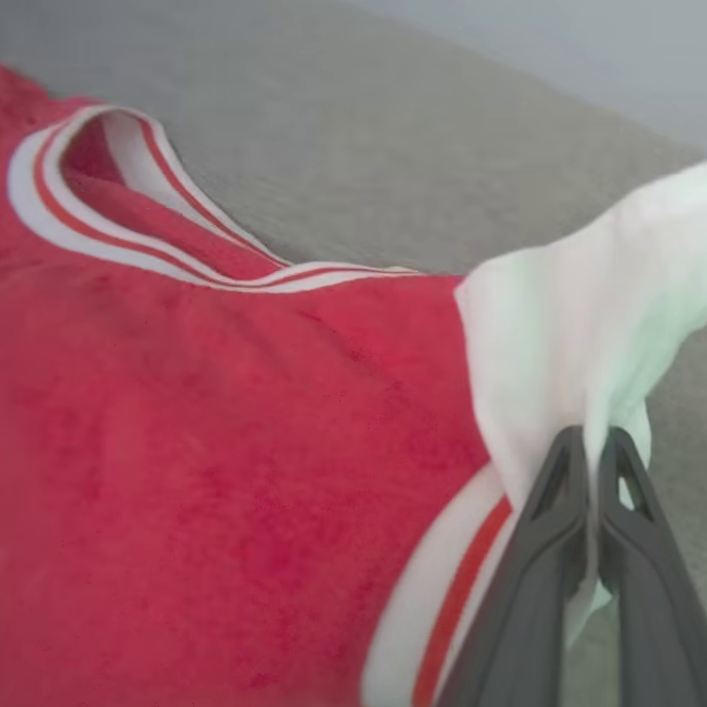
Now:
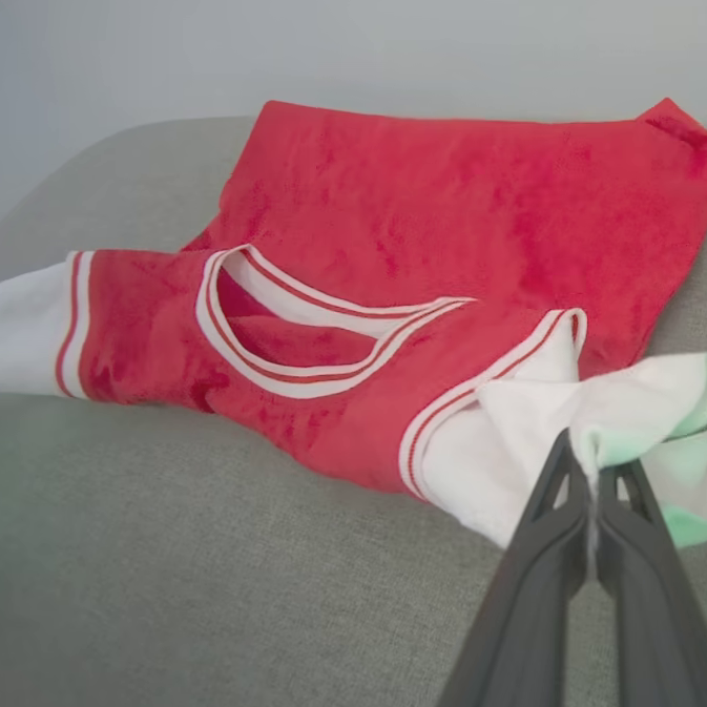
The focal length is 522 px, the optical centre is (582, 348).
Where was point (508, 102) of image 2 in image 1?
out of view
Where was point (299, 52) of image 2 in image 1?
out of view
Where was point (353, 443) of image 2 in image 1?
out of view
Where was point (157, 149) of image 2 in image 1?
out of view
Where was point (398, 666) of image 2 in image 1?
out of view
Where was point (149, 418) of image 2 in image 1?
out of view
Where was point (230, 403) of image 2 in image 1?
out of view
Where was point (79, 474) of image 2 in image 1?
out of view
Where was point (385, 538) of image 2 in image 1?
out of view
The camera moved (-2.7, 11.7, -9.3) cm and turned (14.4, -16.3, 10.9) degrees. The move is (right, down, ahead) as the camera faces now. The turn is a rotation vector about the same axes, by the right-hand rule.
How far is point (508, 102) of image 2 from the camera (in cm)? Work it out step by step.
Same point in image 1: out of view, so can't triangulate
Depth ≈ 60.9 cm
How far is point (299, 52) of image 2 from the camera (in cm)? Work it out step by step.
Same point in image 1: out of view, so can't triangulate
Depth ≈ 62.6 cm
